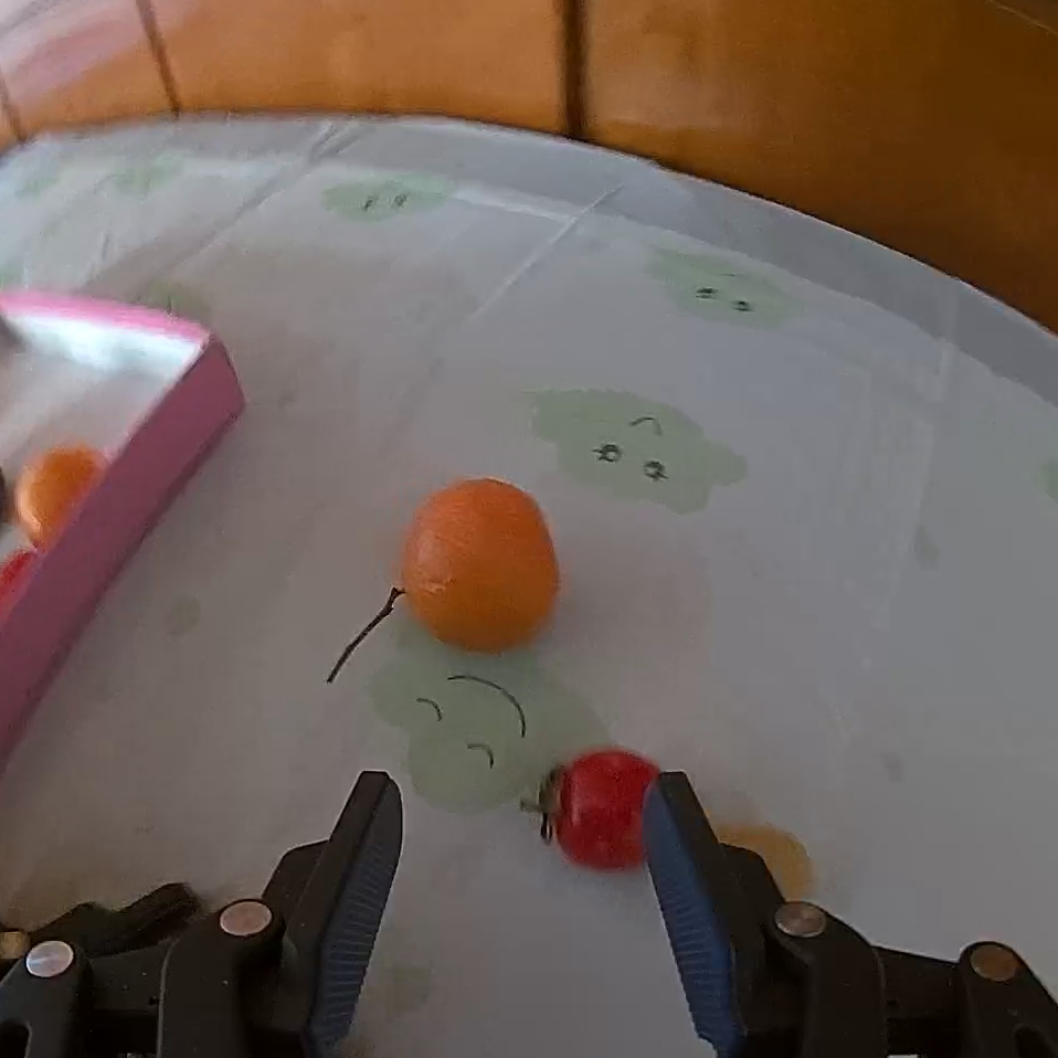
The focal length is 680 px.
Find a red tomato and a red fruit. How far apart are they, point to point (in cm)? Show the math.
Red tomato: pixel (4, 586), depth ≈ 15.9 cm
Red fruit: pixel (593, 801), depth ≈ 14.0 cm
Difference across the image ≈ 17.5 cm
Depth difference = 15.9 - 14.0 = 1.9 cm
Total distance = sqrt(difference across the image^2 + depth difference^2) = sqrt(17.5^2 + 1.9^2) = 17.6 cm
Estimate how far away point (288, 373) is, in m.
0.229
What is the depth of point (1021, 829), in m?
0.146
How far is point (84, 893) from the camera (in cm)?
14.5
